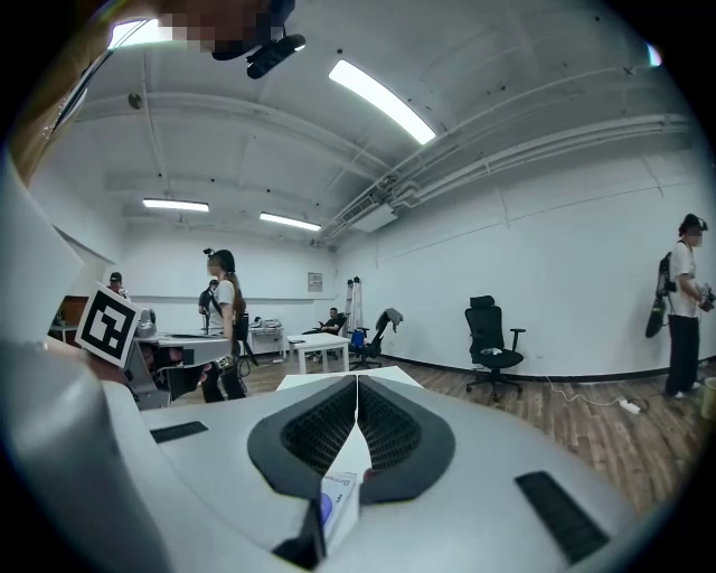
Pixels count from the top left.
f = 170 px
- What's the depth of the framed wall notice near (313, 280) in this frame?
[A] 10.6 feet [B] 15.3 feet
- B
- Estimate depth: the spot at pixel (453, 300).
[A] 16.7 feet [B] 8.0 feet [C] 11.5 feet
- B
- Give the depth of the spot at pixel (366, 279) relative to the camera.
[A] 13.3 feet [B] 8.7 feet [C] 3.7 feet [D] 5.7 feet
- A
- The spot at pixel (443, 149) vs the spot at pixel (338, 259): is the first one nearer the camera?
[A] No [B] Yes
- B
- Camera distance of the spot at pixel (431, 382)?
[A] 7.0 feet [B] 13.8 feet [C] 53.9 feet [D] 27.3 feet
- A
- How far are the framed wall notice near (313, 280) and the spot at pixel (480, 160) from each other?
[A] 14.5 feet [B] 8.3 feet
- A
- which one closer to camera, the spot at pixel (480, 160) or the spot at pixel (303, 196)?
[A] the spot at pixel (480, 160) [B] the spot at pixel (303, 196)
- A
